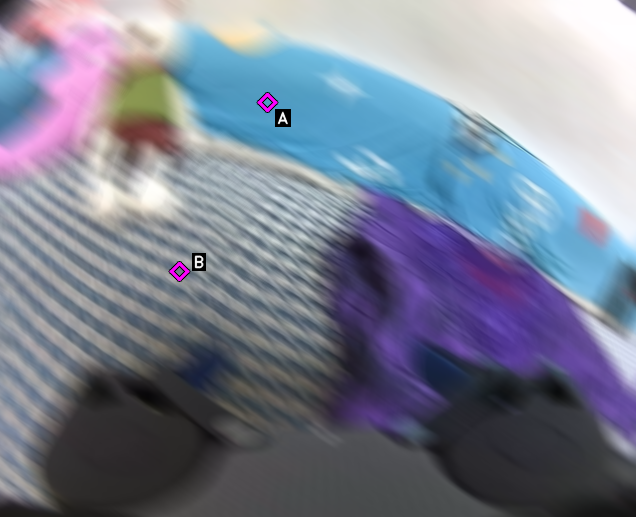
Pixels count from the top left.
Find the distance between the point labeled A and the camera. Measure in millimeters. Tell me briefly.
Looks like 373mm.

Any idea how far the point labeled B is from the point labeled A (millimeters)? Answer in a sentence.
That's roughly 277mm.

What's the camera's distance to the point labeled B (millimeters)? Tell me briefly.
About 254mm from the camera.

